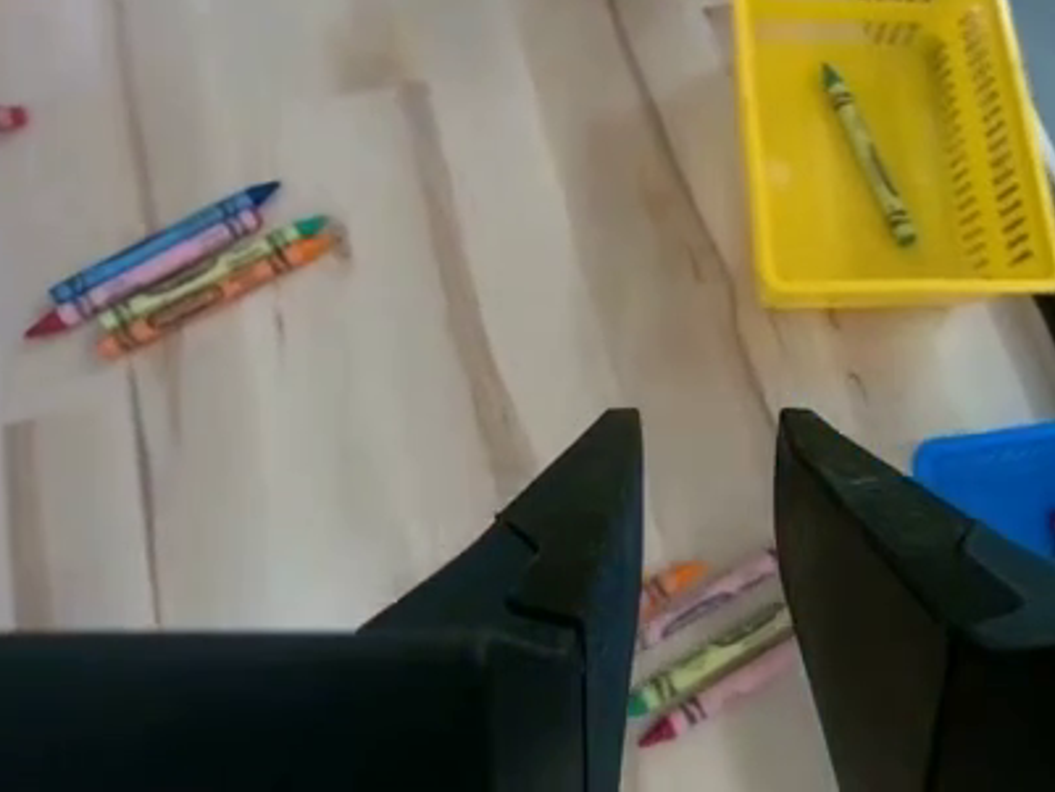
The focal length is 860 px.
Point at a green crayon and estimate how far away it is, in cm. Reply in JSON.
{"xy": [856, 132], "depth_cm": 37.3}
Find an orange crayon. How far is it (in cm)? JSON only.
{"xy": [138, 332], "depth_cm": 31.6}
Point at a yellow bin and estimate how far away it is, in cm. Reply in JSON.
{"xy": [880, 11], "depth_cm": 37.6}
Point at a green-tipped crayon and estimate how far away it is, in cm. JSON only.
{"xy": [256, 248], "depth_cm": 33.0}
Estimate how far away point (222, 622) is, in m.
0.29
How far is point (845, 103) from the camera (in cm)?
37.7
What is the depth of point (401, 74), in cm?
37.0
